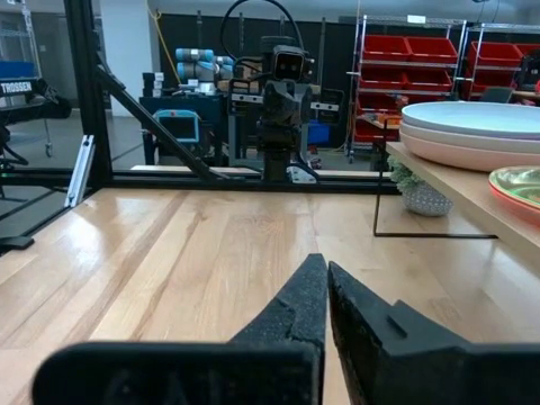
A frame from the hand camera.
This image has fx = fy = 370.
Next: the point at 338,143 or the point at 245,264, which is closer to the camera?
point at 245,264
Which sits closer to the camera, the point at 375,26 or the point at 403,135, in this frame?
point at 403,135
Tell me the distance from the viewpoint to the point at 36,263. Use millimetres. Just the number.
466
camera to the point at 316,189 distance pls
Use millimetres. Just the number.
755
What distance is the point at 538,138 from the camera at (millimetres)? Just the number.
319
